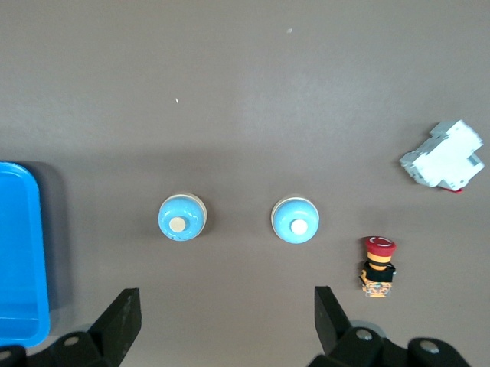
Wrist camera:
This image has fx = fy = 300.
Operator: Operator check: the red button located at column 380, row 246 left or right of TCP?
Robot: Right.
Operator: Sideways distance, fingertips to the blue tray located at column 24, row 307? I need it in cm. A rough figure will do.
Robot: Left: 32 cm.
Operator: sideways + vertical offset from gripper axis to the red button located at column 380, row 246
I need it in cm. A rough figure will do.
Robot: Right: 19 cm, down: 5 cm.
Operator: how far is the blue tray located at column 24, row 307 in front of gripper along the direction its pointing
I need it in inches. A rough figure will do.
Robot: Approx. 10 in.
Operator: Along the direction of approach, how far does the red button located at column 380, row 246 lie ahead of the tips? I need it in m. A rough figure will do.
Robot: Approx. 0.22 m.
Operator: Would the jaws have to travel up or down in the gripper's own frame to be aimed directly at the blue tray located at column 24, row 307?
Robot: Down.
